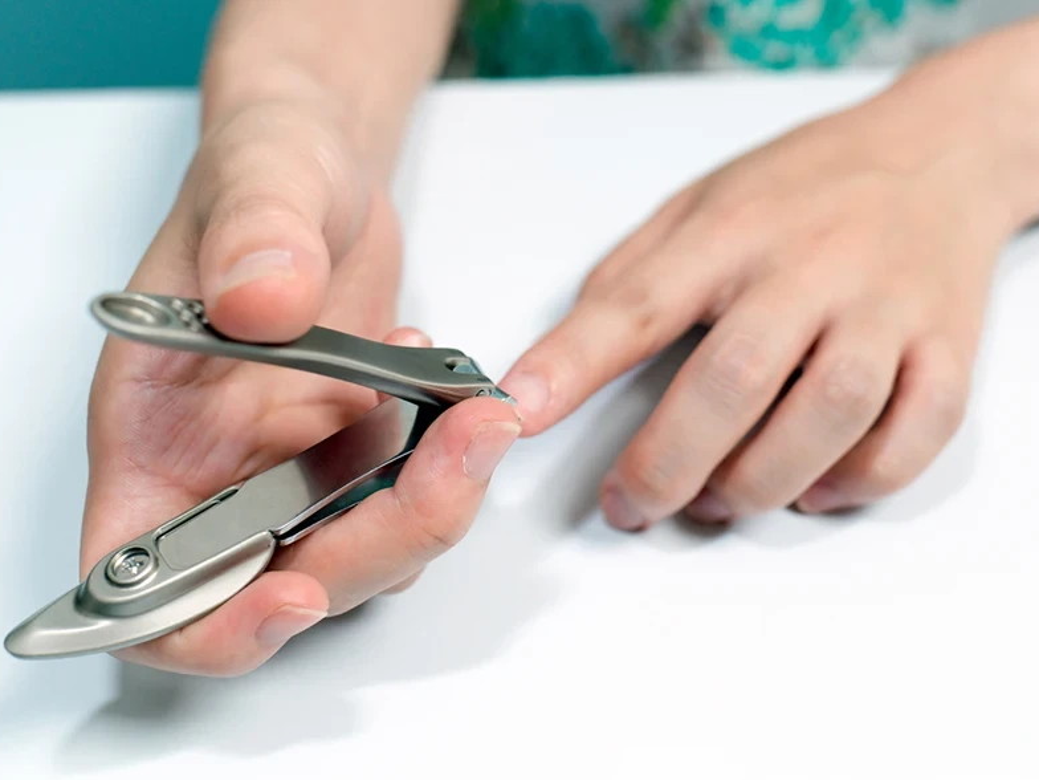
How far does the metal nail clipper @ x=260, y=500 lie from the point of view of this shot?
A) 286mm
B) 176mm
A
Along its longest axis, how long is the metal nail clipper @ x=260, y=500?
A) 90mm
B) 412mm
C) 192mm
A
